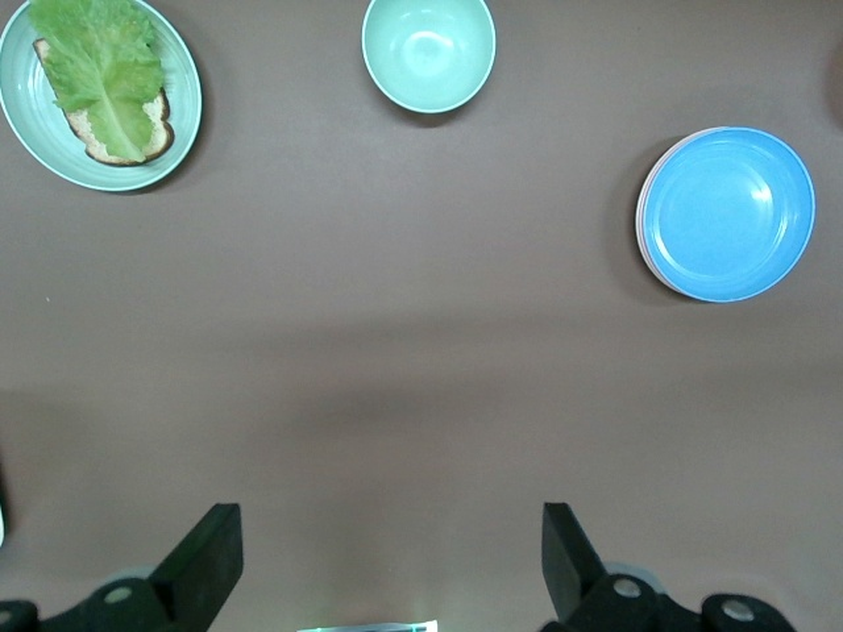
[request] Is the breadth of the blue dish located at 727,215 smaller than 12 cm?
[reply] No
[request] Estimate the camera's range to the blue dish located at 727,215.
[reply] ~606 mm
